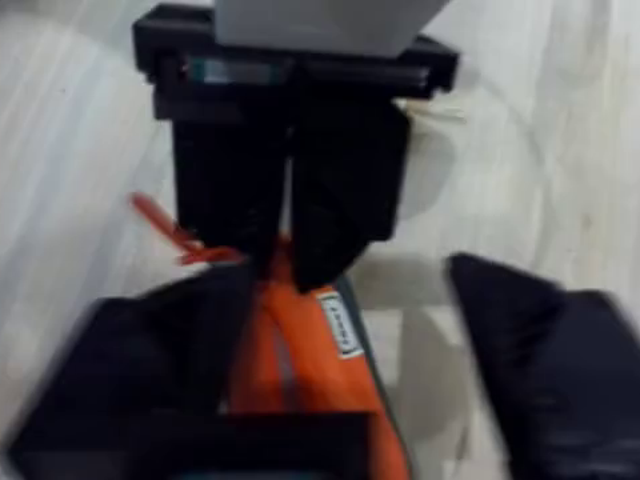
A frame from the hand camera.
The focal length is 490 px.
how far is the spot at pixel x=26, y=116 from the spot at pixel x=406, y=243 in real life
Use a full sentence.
Going straight from the spot at pixel x=406, y=243 to the spot at pixel x=26, y=116 covers 10 in.
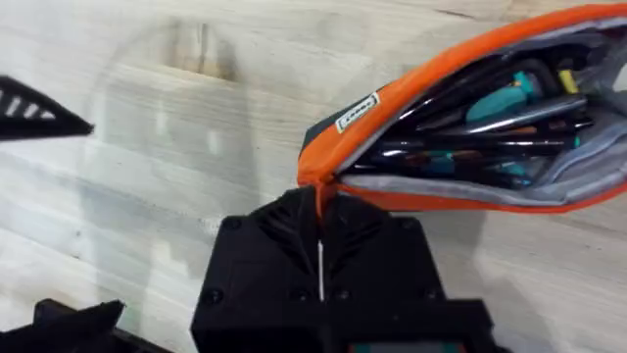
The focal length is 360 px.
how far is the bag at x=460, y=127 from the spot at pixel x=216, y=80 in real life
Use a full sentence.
Going straight from the spot at pixel x=216, y=80 to the bag at x=460, y=127 covers 9 in.
